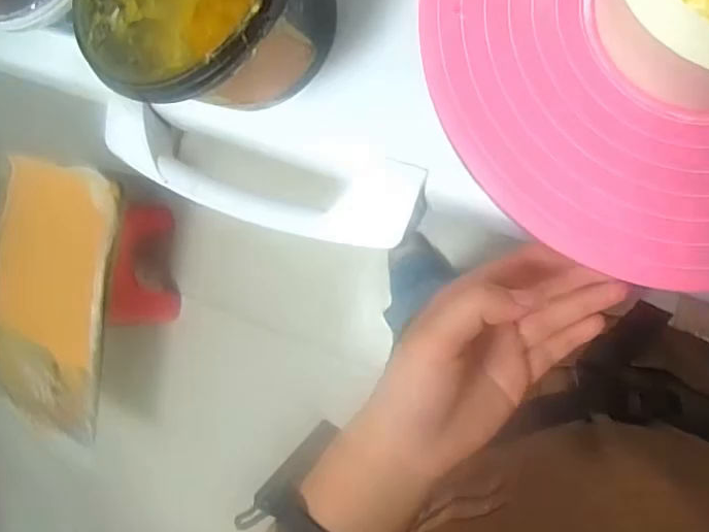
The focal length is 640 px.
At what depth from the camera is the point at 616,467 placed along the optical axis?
27.6cm

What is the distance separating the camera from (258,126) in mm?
518

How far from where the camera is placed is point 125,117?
0.542 m

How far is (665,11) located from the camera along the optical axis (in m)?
0.220

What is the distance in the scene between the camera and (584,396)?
14.02 inches

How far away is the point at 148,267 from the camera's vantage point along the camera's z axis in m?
1.519

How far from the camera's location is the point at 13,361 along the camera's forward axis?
138.4 centimetres
